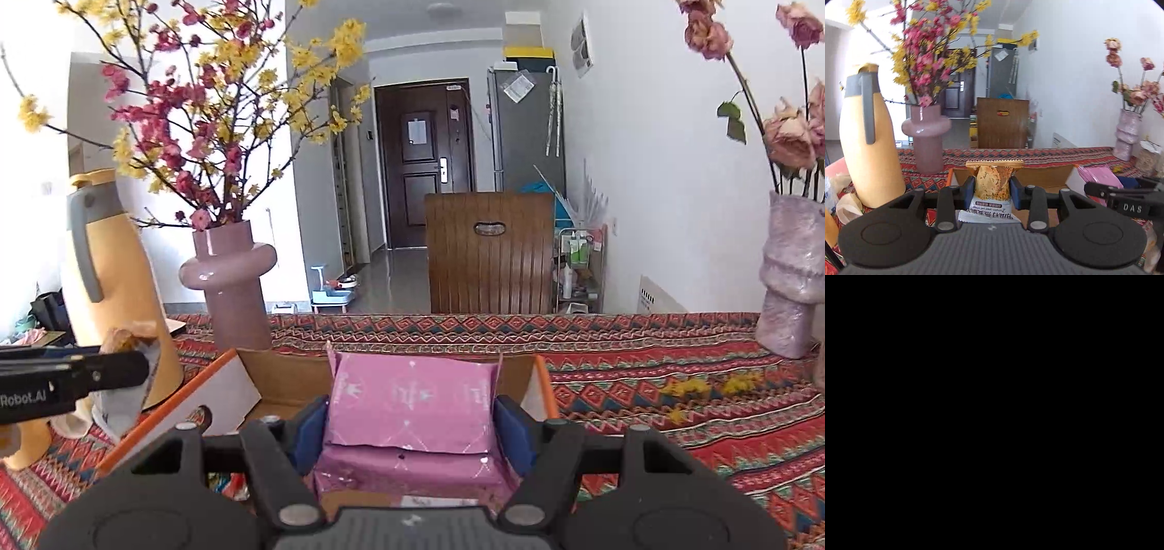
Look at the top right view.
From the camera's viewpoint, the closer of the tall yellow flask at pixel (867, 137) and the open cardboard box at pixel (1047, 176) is the tall yellow flask.
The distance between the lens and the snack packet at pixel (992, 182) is 12.9 cm.
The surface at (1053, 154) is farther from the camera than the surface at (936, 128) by 22.9 cm.
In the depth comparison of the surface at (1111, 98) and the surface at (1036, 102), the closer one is the surface at (1111, 98).
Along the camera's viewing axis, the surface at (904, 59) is 24.4 cm out.
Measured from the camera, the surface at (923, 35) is 24.8 cm away.
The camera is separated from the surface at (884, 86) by 211.5 cm.
